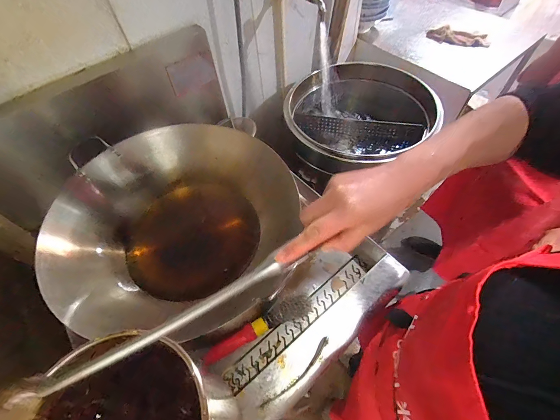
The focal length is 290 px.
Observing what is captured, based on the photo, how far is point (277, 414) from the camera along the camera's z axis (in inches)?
22.07

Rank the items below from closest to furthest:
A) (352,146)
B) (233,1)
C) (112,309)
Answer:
(112,309) → (233,1) → (352,146)

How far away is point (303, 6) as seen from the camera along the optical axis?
1.038m

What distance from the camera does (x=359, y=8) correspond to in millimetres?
1268

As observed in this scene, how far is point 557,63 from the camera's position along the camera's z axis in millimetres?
702

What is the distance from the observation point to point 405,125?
1.051m

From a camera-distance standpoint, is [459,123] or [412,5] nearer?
[459,123]

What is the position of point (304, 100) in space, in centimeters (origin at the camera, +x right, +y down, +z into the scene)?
(10.4, -46.4, 121.7)

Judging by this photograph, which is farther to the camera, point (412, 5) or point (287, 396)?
point (412, 5)

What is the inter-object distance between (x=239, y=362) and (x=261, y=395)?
10.3 centimetres

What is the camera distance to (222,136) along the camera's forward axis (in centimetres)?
76.0

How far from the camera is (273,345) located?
26.39 inches

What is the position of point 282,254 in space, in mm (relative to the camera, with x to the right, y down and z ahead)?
(2, 45, 288)

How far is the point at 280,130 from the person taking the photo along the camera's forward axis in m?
1.328

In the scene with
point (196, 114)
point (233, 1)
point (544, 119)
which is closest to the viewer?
point (544, 119)

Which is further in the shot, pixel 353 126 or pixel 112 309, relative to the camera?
pixel 353 126

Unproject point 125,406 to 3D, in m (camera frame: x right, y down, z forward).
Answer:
(-0.222, 0.283, 0.412)

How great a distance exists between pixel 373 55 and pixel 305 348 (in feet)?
4.348

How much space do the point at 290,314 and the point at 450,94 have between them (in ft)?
3.392

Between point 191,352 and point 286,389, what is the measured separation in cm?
22.0

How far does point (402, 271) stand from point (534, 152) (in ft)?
1.460

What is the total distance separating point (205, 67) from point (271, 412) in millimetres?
922

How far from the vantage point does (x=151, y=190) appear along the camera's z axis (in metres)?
0.664
